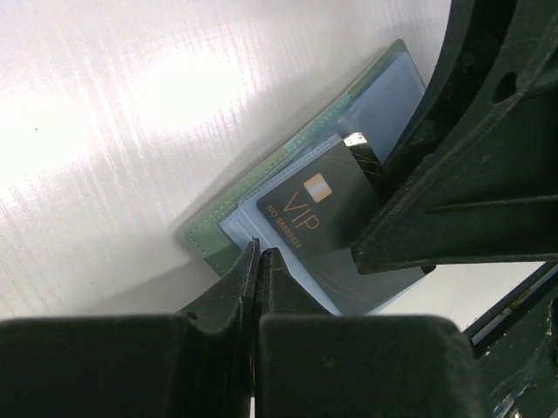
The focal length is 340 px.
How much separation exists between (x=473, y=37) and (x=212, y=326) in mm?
139

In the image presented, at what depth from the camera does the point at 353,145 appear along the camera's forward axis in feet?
0.524

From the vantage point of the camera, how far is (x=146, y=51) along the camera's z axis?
0.448ft

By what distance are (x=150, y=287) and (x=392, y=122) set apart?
0.471ft

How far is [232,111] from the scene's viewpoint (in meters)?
0.155

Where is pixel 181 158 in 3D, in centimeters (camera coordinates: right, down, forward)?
(-4.3, -2.3, 14.7)

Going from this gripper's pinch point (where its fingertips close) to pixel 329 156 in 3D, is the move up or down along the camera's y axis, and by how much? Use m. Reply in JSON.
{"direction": "up", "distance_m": 0.044}

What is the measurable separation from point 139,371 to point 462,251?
0.133 metres

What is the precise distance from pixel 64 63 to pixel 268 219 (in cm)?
9.9

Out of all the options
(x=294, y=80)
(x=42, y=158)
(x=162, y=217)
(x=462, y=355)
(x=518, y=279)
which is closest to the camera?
(x=462, y=355)

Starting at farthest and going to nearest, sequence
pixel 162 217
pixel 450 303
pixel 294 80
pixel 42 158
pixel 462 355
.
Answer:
pixel 450 303 → pixel 294 80 → pixel 162 217 → pixel 42 158 → pixel 462 355

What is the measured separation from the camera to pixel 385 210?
0.435 ft

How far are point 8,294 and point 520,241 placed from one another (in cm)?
19.0

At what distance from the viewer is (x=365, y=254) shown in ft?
0.452

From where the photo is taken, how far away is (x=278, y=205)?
15.4 centimetres

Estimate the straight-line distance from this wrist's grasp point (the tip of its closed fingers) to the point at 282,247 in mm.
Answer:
12

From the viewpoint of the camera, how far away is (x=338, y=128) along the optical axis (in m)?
0.164

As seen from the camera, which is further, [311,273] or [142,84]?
[311,273]

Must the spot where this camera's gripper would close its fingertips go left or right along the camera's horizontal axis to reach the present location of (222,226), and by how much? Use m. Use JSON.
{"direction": "left", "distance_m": 0.019}

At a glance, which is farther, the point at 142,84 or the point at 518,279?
the point at 518,279

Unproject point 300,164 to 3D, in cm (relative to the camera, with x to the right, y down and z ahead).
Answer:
(0.9, -2.2, 15.4)

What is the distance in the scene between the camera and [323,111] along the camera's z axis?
0.557ft

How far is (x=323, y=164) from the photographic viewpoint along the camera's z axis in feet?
0.501

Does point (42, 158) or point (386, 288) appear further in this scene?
point (386, 288)

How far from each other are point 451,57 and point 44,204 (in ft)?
0.548

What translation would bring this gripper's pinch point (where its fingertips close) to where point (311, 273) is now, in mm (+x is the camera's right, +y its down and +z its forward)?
(21, 10, 15)

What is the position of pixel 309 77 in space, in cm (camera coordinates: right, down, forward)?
(1.5, -6.9, 17.2)
